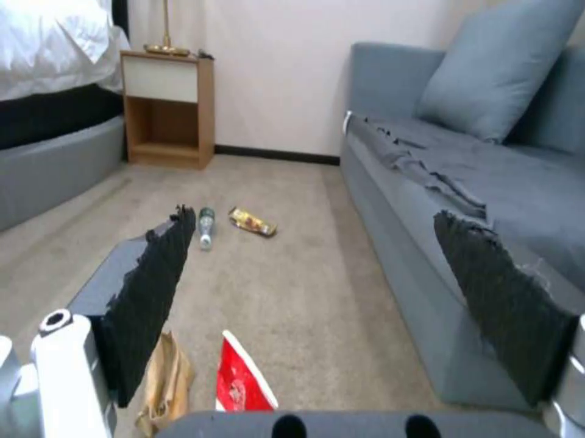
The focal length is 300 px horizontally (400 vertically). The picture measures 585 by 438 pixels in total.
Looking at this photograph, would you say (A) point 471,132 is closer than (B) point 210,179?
Yes

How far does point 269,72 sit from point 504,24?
1181 mm

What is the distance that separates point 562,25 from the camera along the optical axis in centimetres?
102.3

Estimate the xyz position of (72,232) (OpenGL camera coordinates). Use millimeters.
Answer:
(-739, -34, -979)

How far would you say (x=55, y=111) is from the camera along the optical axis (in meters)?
1.106

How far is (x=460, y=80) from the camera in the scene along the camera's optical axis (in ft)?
4.269

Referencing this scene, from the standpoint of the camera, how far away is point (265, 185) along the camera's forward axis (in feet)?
5.034

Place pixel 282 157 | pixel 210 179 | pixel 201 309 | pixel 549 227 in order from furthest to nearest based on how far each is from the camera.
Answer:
pixel 282 157, pixel 210 179, pixel 201 309, pixel 549 227

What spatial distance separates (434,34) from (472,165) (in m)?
1.265

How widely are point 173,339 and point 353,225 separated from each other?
2.725 feet

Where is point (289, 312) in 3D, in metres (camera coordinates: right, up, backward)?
(-0.011, -0.183, -0.775)

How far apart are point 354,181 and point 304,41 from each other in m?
0.782

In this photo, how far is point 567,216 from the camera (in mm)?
516

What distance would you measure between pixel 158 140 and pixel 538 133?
1861mm

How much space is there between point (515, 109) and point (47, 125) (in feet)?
5.674

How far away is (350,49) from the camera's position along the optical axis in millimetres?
1757

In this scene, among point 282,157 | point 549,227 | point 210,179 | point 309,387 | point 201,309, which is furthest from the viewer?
point 282,157

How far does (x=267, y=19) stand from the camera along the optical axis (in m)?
1.729

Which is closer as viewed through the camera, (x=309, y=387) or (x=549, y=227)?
(x=549, y=227)

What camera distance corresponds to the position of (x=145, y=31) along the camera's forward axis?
1728 mm

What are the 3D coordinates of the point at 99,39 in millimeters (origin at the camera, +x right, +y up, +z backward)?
(-797, 555, -1203)

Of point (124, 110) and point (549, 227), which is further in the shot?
point (124, 110)

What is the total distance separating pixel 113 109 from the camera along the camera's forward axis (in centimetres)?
146.6
